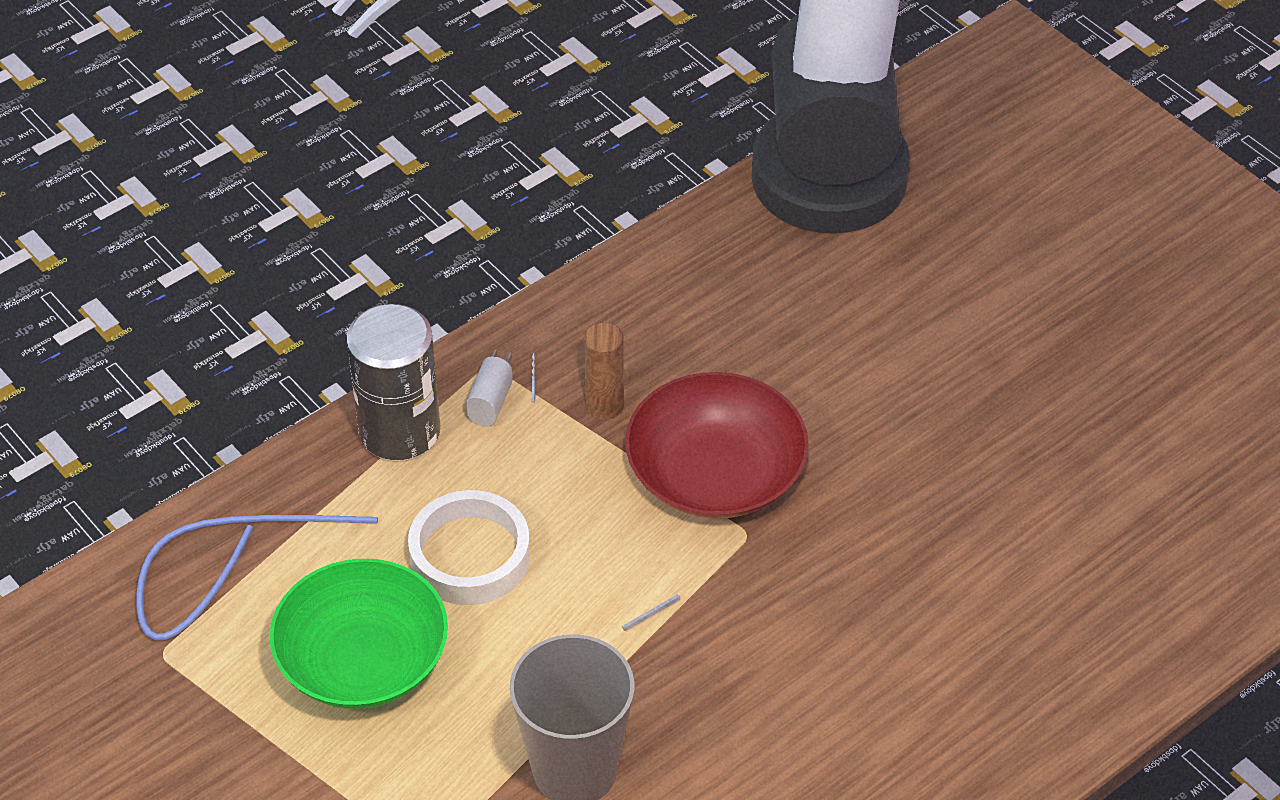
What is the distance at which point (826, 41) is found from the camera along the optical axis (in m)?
2.160

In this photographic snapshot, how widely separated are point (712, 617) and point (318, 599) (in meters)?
0.301

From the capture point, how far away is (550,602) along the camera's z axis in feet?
6.680

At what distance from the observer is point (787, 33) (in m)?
2.257

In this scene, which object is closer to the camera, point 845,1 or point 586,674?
point 586,674

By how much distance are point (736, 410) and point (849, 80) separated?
0.292m

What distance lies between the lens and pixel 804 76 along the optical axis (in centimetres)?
220.3

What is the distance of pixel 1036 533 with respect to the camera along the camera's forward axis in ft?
6.827

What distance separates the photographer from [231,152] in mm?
3469

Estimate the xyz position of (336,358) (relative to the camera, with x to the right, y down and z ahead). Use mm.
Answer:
(-371, -51, 3240)

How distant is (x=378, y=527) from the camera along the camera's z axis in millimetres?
2083

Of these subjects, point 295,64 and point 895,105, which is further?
point 295,64

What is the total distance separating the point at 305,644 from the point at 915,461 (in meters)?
0.509

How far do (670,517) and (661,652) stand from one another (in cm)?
12.8

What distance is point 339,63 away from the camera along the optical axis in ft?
11.742

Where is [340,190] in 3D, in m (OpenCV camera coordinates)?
(-0.387, -0.271, 3.424)

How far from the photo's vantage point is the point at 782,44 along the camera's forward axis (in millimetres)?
2256

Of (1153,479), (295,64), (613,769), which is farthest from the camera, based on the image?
(295,64)

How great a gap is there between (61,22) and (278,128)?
1.240 ft

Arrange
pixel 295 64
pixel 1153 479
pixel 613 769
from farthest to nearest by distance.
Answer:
pixel 295 64
pixel 1153 479
pixel 613 769

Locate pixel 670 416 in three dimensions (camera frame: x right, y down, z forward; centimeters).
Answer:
(2.5, 1.3, 213.5)

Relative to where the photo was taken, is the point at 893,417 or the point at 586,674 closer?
the point at 586,674

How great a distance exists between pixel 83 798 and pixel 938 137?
958mm
